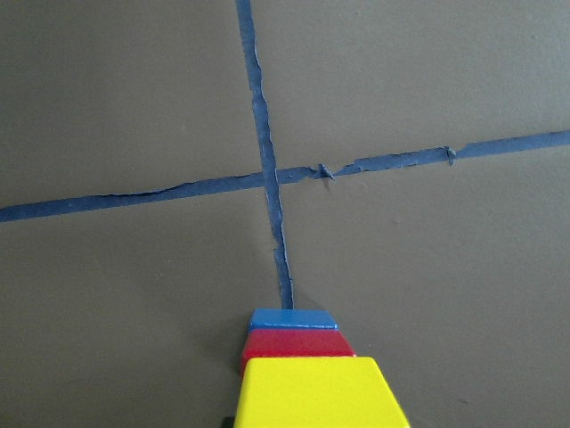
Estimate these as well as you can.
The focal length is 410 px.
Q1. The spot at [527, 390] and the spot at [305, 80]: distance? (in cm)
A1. 25.8 cm

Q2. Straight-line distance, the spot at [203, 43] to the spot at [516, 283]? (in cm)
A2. 27.1 cm

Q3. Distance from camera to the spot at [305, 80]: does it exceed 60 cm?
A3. No

